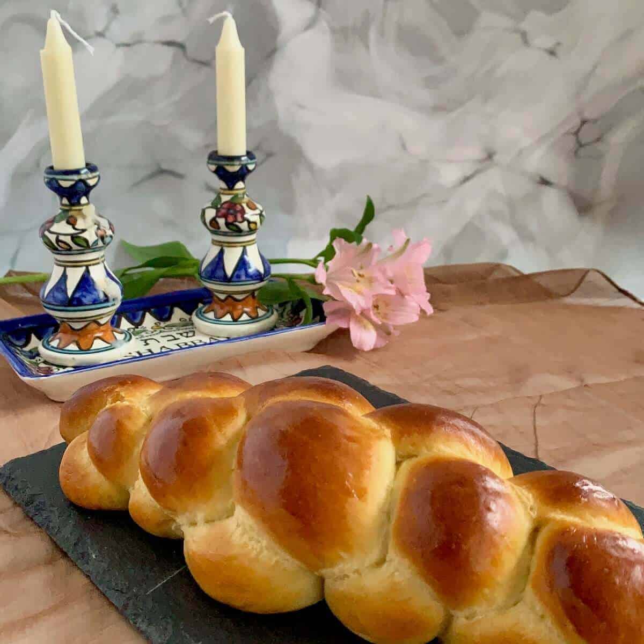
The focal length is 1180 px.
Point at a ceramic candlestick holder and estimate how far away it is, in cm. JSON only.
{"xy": [80, 276], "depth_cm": 73.0}
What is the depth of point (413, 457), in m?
0.512
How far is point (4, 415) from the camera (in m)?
0.691
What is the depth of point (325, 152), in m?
0.998
